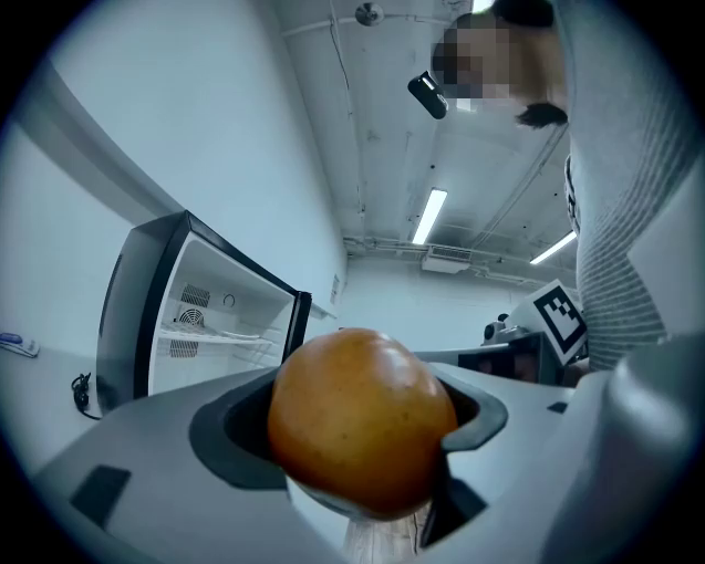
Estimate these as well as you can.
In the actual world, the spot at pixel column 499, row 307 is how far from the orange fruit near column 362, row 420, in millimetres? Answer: 4443mm
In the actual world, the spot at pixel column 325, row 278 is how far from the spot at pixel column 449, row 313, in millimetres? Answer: 2612mm
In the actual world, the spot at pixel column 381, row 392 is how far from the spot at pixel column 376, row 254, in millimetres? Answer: 3711mm
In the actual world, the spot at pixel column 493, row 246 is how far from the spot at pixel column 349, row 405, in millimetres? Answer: 4130mm
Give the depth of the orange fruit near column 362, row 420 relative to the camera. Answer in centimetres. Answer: 5.7cm
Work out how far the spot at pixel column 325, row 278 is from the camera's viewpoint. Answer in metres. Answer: 2.613m
